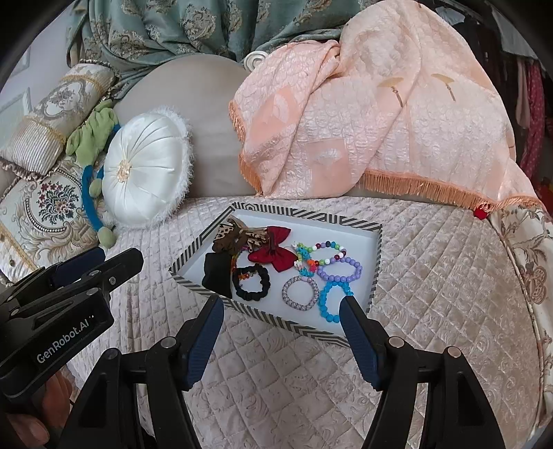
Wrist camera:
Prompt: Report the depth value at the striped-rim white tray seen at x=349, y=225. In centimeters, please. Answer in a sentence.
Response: The striped-rim white tray seen at x=349, y=225 is at a depth of 38.7 cm.

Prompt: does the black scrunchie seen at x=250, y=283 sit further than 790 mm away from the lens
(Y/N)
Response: N.

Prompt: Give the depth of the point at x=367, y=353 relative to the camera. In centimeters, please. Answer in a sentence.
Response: The camera sees the point at x=367, y=353 at a depth of 7.2 cm.

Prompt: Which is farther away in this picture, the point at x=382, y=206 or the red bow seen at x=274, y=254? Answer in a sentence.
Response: Comparing how far the point at x=382, y=206 and the red bow seen at x=274, y=254 are from the camera, the farther is the point at x=382, y=206.

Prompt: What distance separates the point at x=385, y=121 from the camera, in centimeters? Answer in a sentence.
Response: Along the camera's viewing axis, the point at x=385, y=121 is 35.7 cm out.

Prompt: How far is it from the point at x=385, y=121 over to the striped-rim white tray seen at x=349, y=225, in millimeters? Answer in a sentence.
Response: The direct distance between the point at x=385, y=121 and the striped-rim white tray seen at x=349, y=225 works out to 247 mm.

